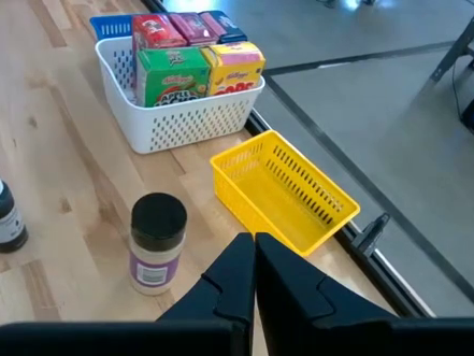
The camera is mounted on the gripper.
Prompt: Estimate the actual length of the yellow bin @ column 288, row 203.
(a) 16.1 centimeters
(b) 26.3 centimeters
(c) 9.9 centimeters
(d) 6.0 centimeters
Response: a

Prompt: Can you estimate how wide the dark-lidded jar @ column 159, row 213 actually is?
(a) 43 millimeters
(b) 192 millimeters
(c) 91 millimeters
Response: a

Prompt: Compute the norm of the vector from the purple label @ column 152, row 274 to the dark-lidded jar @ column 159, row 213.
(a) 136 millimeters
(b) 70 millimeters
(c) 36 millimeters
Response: b

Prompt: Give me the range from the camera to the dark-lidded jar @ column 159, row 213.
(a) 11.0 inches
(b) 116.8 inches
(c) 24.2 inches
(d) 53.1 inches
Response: a

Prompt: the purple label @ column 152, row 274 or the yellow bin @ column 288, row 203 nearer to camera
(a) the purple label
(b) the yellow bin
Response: a

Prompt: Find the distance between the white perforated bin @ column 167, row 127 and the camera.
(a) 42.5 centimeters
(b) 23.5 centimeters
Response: a

